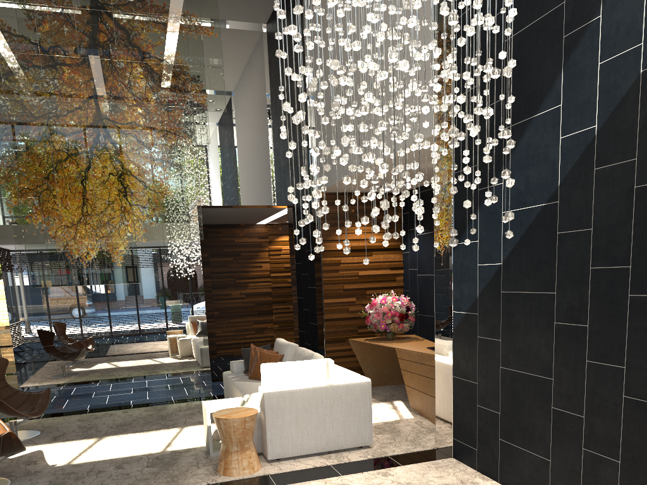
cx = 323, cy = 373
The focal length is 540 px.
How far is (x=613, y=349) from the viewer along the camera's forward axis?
10.1 ft

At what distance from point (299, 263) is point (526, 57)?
5.64 metres

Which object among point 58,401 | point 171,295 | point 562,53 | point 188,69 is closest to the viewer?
point 562,53

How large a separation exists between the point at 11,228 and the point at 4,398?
7.44ft

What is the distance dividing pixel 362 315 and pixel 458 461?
380 centimetres

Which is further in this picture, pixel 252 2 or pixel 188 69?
pixel 252 2

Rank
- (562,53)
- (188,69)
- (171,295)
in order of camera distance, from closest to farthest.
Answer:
1. (562,53)
2. (188,69)
3. (171,295)

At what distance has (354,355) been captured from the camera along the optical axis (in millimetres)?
8186

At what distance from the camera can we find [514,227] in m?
3.76

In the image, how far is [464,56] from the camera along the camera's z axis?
4.12 metres

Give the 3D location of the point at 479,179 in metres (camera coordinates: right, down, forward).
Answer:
(0.90, -1.12, 3.13)

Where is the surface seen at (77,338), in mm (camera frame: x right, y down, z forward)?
(-3705, -520, 8203)

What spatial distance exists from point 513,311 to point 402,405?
121 inches

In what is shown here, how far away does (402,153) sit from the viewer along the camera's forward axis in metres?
3.16

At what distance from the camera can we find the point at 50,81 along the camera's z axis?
681 cm

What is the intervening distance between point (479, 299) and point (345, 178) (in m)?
1.88

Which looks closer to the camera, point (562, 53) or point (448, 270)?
point (562, 53)

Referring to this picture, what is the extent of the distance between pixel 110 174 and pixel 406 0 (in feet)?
17.0

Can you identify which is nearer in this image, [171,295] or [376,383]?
[376,383]

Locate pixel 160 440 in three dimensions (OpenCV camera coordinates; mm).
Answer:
(-1723, 711, 5768)

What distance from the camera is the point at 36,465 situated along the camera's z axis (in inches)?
202

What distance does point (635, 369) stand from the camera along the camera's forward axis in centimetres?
294

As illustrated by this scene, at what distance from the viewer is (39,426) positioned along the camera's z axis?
21.6 feet
